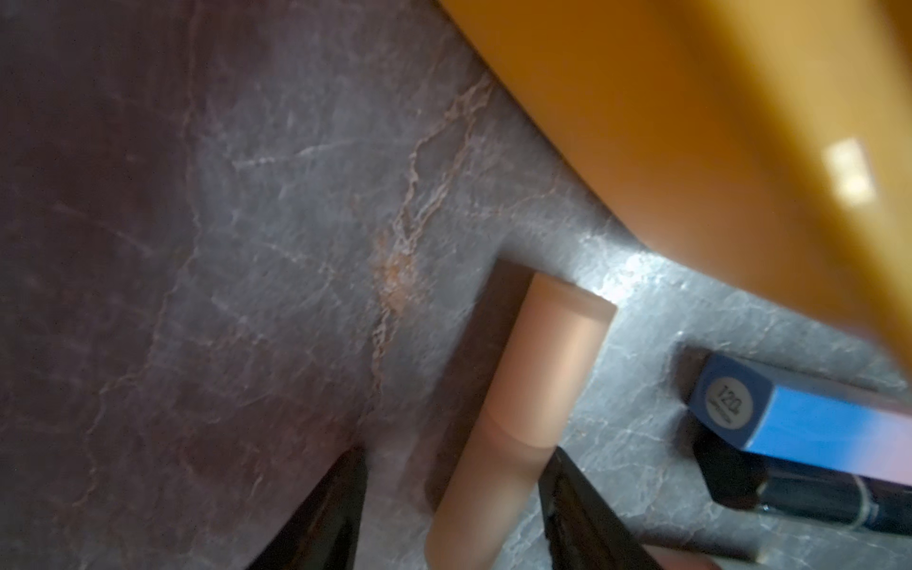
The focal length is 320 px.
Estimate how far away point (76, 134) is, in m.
0.07
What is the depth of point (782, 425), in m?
0.08
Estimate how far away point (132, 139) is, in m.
0.07
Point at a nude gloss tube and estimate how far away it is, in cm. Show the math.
Location: (549, 396)
Edge pixels: (479, 418), (554, 449)
Size in pixels = sqrt((554 - 479)^2 + (449 - 418)^2) = 81 px
Real size: about 2.1 cm
Depth = focal length * real size / size in pixels = 320 * 2.1 / 81 = 8.3 cm
